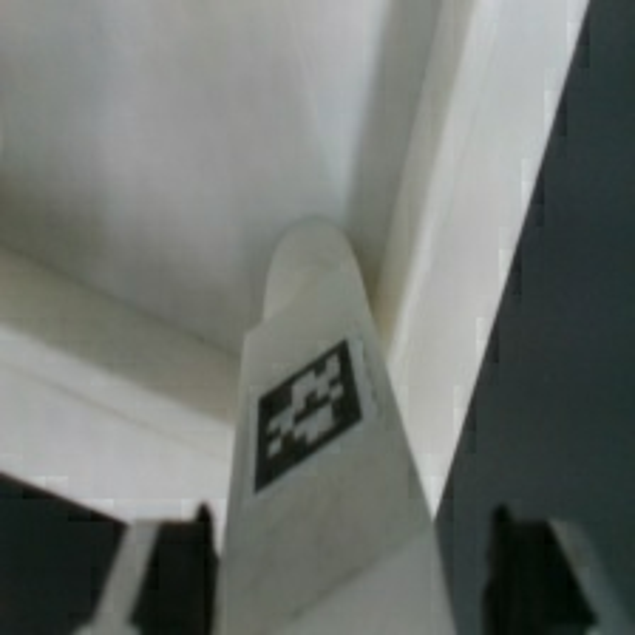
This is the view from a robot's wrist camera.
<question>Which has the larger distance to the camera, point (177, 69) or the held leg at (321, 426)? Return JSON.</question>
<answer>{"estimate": "point (177, 69)"}</answer>
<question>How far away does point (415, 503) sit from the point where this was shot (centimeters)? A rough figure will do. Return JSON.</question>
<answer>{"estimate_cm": 6}</answer>
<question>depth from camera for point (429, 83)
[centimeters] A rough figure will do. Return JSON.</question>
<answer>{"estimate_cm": 13}</answer>
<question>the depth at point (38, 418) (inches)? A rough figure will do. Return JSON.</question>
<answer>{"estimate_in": 5}</answer>
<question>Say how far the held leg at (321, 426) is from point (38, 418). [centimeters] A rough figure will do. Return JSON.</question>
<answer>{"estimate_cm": 9}</answer>
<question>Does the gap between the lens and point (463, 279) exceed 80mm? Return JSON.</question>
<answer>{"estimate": true}</answer>
